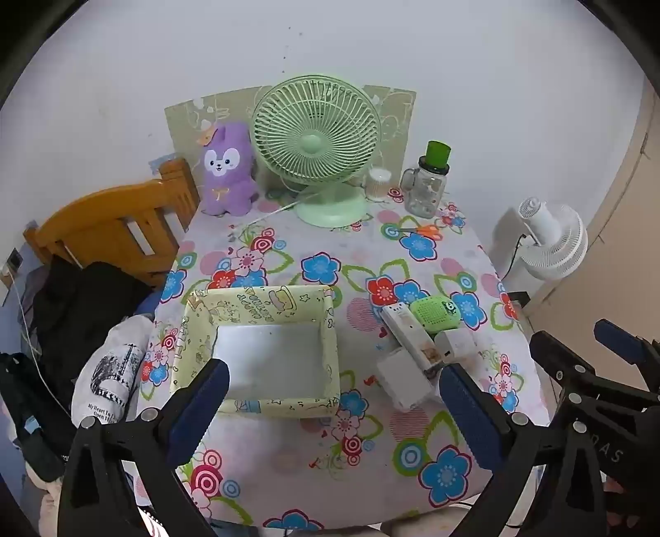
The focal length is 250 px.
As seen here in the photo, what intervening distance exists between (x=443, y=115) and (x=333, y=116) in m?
0.38

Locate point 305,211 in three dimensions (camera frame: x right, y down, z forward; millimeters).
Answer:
(-60, -173, 553)

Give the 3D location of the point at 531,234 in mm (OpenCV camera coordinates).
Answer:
(643, -175, 622)

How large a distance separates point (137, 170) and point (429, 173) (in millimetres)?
767

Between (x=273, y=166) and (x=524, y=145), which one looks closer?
(x=273, y=166)

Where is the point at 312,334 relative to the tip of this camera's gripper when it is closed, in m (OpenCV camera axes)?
(-0.030, 0.036, 0.254)

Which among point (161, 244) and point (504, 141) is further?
point (161, 244)

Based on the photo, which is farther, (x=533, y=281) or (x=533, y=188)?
(x=533, y=281)

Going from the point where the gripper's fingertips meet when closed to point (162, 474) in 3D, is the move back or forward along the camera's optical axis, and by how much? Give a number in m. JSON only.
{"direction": "back", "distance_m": 0.088}

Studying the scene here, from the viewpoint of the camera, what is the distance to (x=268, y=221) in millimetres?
556

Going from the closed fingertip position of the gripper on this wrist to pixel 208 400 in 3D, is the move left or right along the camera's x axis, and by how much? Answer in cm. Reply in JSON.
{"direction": "left", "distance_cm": 5.1}

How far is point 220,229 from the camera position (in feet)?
1.77

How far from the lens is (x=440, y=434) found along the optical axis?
0.982 ft

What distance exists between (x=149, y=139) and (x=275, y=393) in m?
0.67

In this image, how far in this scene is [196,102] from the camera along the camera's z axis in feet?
1.33

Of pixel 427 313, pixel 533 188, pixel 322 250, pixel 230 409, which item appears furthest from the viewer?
pixel 533 188

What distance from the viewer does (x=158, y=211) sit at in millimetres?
595

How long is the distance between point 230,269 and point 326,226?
0.22 m

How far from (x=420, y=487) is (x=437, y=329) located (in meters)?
0.25

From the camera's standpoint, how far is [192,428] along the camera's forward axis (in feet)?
0.24

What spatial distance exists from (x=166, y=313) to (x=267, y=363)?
0.765ft

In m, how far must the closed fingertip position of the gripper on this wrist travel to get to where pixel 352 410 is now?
0.24

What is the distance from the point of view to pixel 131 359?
46.6 centimetres

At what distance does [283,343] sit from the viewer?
1.231 feet

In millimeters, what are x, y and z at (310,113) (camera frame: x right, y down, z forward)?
(-32, -256, 306)

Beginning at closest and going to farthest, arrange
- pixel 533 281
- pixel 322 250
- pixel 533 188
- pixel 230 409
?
pixel 230 409 < pixel 322 250 < pixel 533 188 < pixel 533 281

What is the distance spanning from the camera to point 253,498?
9.45 inches
